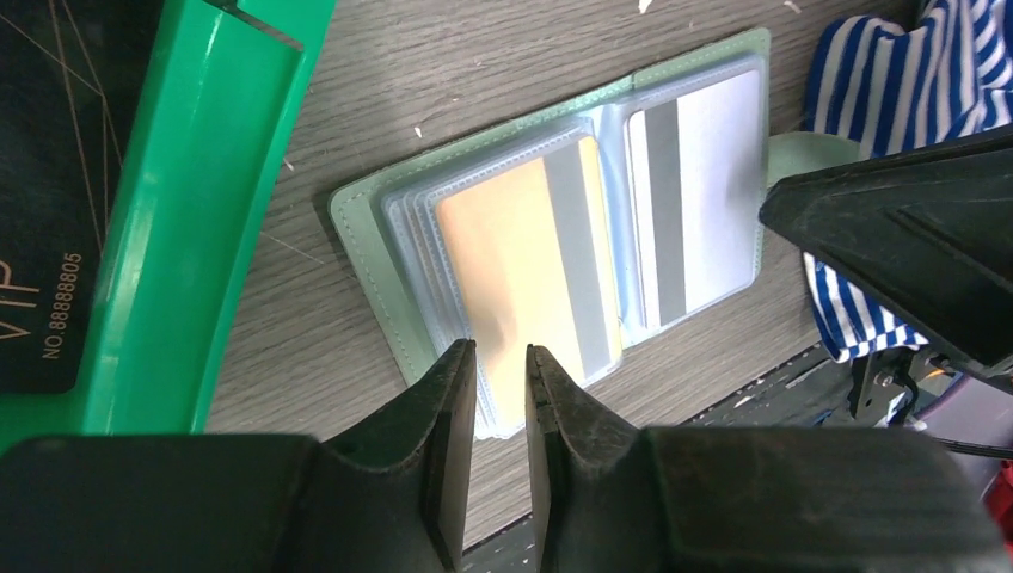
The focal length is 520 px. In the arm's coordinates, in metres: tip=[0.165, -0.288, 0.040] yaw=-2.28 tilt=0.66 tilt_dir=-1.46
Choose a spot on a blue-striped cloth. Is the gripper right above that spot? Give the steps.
Blue-striped cloth: pixel (909, 90)
Going straight down, the gripper lands at: (481, 335)
Offset right in the picture ≈ 0.162 m
Offset up in the picture ≈ 0.069 m
Picture right, in the arm's axes = (cos(yaw), sin(yaw)) = (cos(-2.28), sin(-2.28)) = (-0.651, -0.759)
Picture up, in the arm's axes = (-sin(yaw), cos(yaw)) = (0.759, -0.651)
Move = offset right · picture right + offset up · picture up = 0.162 · (-0.651, -0.759) + 0.069 · (0.759, -0.651) = (-0.053, -0.168) m
Target = tip + move = (0.165, -0.288) + (-0.053, -0.168) = (0.112, -0.456) m
Length of the move = √((-0.053)² + (-0.168)²) = 0.176 m
Lined up (within 0.02 m)? 0.176 ≥ 0.02, so no
